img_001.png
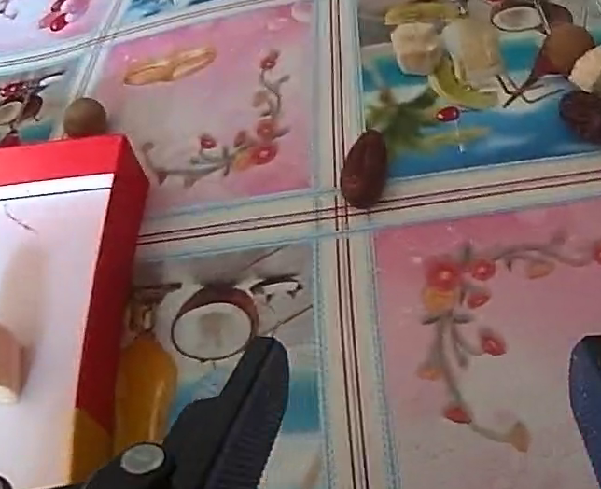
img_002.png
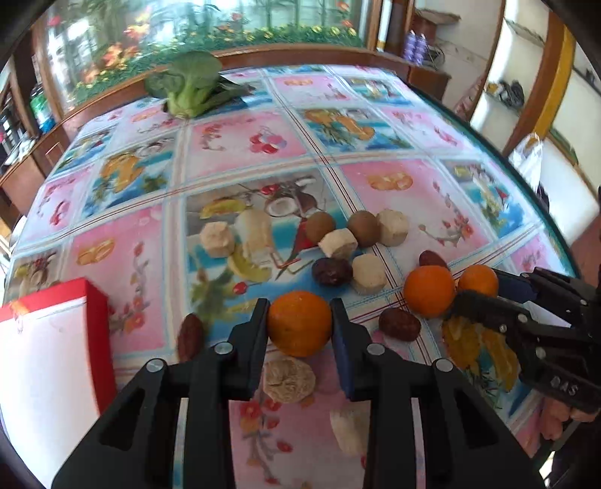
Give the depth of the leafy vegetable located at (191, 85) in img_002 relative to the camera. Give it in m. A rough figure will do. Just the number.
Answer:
0.24
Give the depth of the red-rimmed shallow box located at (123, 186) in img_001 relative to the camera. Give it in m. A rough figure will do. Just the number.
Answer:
0.22
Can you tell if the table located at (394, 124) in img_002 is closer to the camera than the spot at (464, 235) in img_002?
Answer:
no
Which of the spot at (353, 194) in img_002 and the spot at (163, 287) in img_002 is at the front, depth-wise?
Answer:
spot at (163, 287) in img_002
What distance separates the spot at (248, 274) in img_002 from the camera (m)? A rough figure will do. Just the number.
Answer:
0.15
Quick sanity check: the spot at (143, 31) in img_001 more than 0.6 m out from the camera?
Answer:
no
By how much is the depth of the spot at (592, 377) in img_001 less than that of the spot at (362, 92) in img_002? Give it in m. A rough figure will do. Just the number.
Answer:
0.26
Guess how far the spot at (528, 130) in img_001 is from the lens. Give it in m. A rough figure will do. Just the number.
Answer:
0.21
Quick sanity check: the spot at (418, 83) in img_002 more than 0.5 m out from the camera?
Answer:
yes
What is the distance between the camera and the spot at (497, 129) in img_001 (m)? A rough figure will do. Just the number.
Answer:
0.22
